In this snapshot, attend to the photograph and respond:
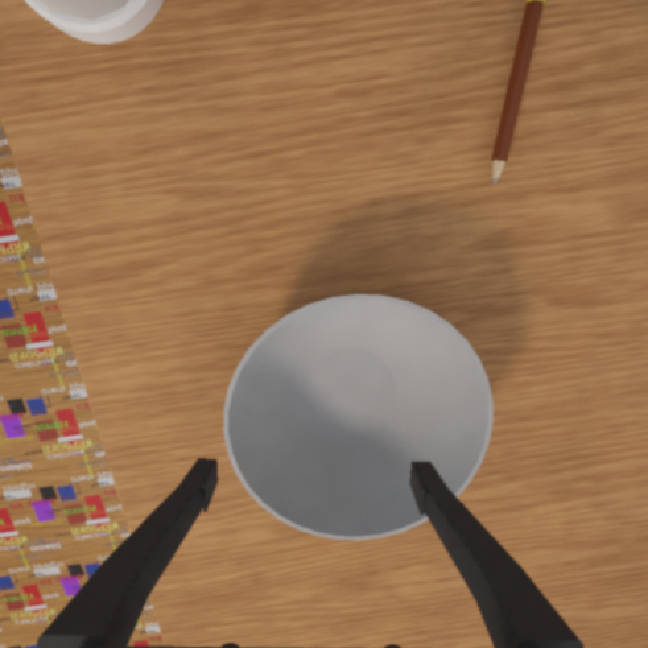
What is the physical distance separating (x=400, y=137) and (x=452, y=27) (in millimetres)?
71

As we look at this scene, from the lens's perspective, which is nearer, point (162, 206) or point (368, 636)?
point (162, 206)

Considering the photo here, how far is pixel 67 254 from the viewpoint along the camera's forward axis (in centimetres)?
29.7

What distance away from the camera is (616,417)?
1.134ft

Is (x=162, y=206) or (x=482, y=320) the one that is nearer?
(x=162, y=206)

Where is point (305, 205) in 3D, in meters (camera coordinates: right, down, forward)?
(-0.013, -0.081, 0.295)

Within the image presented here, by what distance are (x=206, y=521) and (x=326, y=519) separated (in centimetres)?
11.6

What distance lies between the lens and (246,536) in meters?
0.361

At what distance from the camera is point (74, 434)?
44.17 inches

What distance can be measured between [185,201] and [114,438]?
0.191m

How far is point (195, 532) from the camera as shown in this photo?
0.358 m

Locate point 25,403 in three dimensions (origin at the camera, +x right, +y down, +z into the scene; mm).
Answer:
(-765, 202, 1095)

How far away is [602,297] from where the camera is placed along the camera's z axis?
320 millimetres

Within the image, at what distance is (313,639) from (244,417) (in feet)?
0.814

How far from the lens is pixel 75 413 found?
1.107m

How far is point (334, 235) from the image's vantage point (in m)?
0.301
